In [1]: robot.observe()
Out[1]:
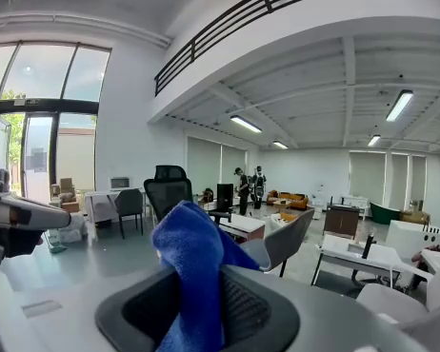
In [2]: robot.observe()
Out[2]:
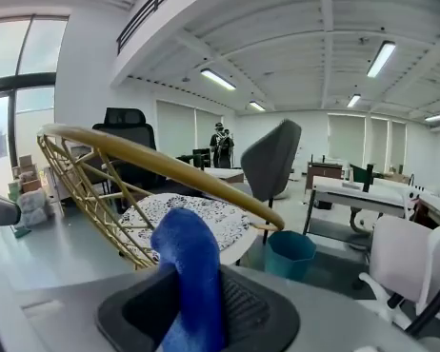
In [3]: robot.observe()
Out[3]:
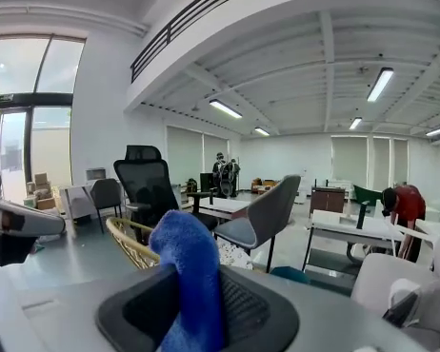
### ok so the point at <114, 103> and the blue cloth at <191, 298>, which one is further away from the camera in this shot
The point at <114, 103>

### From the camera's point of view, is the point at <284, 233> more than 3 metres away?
No

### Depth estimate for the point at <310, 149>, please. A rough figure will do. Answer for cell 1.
4.9 metres

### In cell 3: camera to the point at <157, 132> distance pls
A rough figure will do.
3.6 metres

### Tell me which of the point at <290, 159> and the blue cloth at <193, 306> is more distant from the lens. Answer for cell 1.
The point at <290, 159>

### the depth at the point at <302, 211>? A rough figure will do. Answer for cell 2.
2.1 metres

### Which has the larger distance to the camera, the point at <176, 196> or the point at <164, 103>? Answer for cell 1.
The point at <164, 103>

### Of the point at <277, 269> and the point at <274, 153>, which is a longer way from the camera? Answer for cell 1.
The point at <274, 153>

